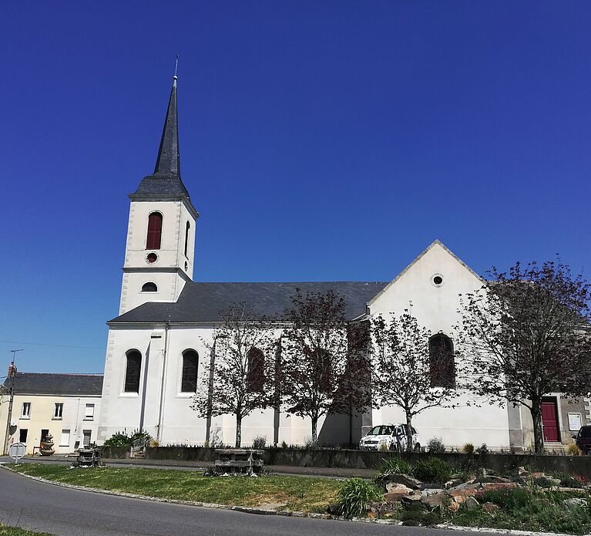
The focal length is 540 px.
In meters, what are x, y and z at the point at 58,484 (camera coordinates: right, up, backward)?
(-7.95, -7.26, -17.98)

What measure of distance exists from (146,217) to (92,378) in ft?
76.9

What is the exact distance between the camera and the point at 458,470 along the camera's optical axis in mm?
15969

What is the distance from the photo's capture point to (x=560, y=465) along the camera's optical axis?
56.2ft

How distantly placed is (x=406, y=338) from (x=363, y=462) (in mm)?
8158

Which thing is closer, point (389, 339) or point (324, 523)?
point (324, 523)

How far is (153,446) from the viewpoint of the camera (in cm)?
2992

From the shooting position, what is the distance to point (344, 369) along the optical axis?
2706cm

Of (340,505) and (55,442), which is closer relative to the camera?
(340,505)

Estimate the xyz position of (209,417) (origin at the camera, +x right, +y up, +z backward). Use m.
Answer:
(-5.33, -9.32, -33.47)

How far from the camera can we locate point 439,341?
29.1m

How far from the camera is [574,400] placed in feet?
98.3

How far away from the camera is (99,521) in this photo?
10.8m

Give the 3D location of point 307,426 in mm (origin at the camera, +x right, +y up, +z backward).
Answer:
(762, -9808, -33156)

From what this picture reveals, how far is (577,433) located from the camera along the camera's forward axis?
2978 centimetres

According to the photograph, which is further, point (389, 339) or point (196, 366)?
point (196, 366)

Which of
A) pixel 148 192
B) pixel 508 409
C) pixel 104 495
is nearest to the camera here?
pixel 104 495

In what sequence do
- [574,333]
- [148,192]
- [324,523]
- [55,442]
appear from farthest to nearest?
1. [55,442]
2. [148,192]
3. [574,333]
4. [324,523]

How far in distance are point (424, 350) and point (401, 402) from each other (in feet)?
10.1

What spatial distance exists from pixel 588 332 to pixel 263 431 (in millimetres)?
19155

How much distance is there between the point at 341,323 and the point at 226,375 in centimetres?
808

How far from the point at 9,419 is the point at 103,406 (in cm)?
2207

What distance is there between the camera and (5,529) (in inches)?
361
